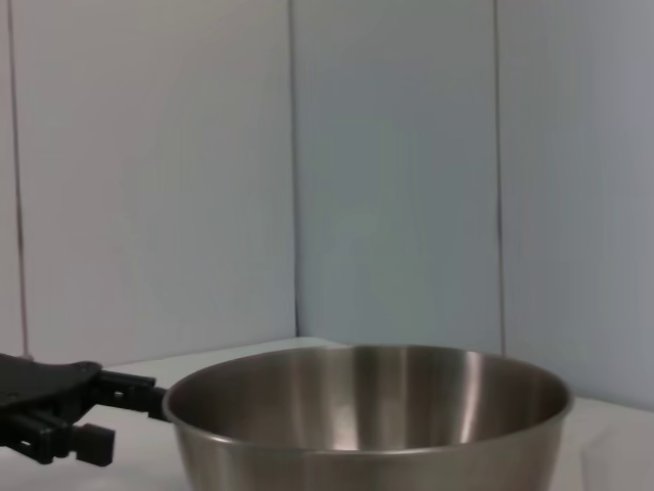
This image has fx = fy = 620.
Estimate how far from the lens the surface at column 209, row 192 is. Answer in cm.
Around 95.3 cm.
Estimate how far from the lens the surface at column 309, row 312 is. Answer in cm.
Around 104.1 cm.
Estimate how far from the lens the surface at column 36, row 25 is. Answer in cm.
Around 80.7 cm.
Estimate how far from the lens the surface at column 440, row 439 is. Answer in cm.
Around 41.6 cm.
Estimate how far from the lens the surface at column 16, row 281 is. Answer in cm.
Around 80.0 cm.
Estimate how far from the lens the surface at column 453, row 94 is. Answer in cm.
Around 77.4 cm.
